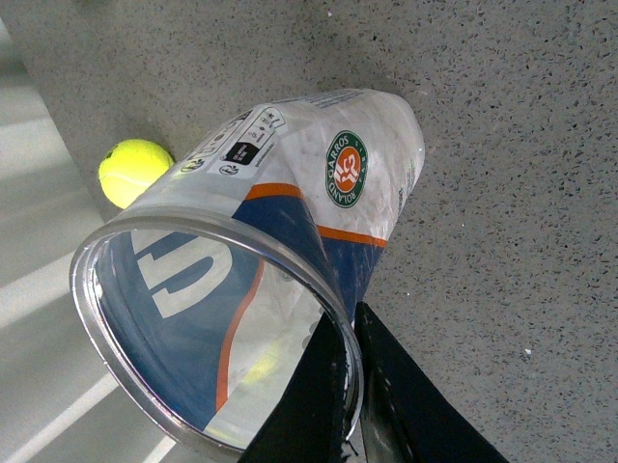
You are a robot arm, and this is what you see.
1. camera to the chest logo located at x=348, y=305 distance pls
chest logo not visible
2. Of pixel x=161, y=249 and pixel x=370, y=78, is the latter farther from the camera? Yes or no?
yes
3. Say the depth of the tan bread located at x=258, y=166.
not in frame
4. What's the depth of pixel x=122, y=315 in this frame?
110 millimetres
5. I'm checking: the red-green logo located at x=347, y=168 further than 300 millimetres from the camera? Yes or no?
no
